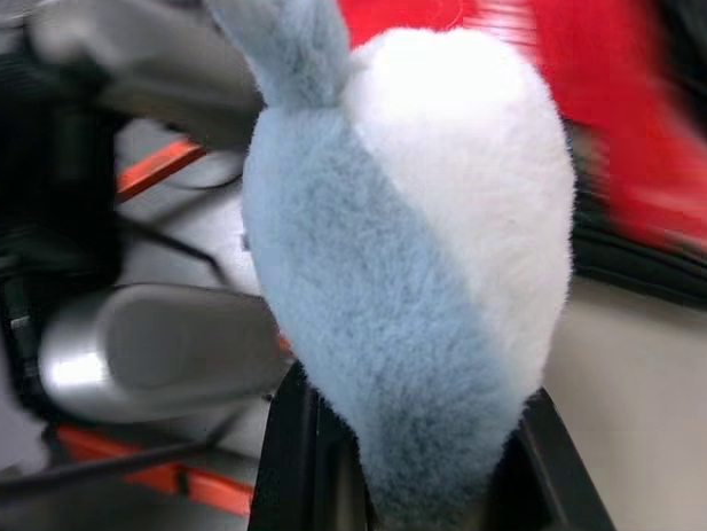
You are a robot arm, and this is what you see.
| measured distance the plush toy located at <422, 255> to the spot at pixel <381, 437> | 1.0 inches. |
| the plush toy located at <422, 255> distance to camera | 2.1 inches. |
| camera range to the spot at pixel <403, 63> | 2.4 inches. |
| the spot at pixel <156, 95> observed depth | 11.7 inches. |
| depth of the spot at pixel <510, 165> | 2.4 inches. |
